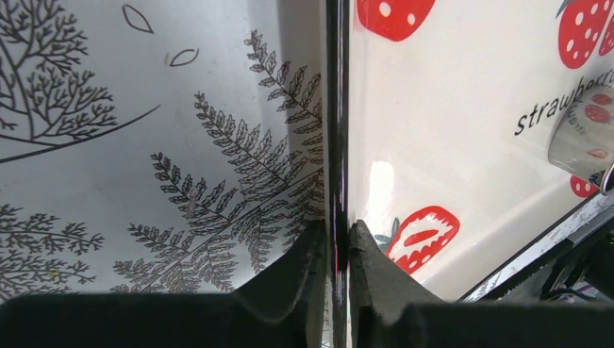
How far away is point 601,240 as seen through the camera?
1.458ft

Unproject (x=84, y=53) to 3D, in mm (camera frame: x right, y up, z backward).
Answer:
(-43, 24, -82)

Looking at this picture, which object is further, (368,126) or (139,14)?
(368,126)

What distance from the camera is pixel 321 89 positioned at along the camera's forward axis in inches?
4.67

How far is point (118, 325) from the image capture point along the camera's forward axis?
34 mm

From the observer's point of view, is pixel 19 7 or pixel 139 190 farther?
pixel 139 190

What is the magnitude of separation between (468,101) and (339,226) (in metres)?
0.07

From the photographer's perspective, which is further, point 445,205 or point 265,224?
point 445,205

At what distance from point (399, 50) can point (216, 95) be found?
0.06m

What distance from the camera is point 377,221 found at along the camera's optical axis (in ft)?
0.54

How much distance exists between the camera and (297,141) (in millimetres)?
124

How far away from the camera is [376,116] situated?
5.24 inches

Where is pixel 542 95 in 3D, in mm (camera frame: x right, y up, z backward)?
(117, 39, -192)

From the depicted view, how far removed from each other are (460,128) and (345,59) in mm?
76

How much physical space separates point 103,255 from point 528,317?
10.3cm

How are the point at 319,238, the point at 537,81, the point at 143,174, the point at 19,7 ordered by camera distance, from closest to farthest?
the point at 19,7, the point at 143,174, the point at 319,238, the point at 537,81

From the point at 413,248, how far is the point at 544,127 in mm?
101

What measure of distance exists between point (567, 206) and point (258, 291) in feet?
1.04

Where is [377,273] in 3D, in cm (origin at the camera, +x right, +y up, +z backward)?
(1.6, -2.3, -9.1)

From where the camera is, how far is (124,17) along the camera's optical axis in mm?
83

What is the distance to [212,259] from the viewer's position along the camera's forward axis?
0.425 feet

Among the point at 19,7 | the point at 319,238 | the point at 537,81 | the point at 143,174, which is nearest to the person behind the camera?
the point at 19,7

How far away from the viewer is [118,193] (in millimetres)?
101
